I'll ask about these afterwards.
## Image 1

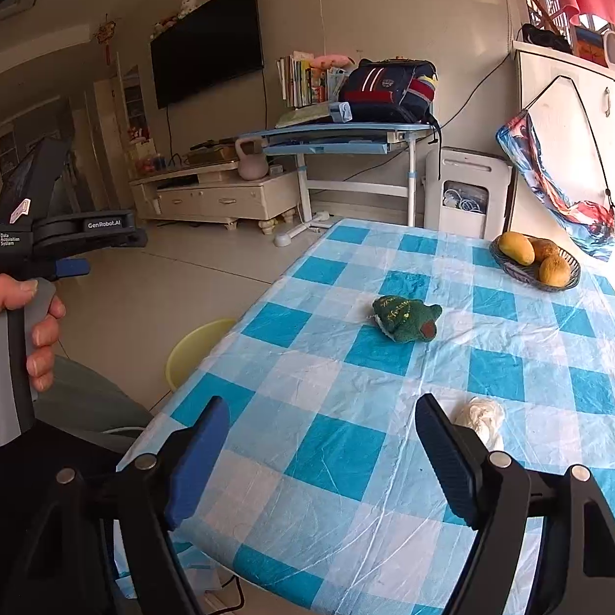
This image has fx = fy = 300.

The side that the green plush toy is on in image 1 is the right.
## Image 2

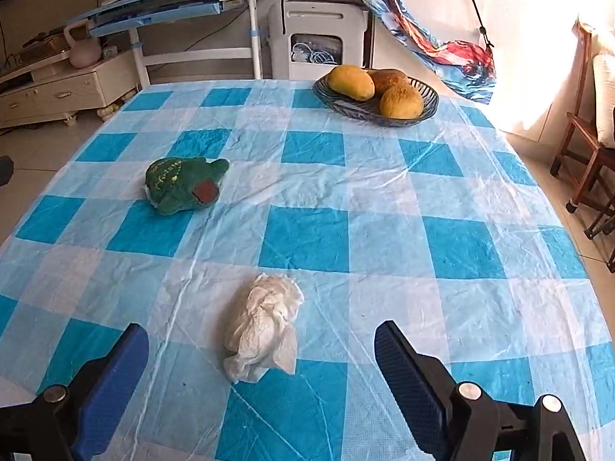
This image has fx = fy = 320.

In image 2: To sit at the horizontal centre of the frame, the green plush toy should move right.
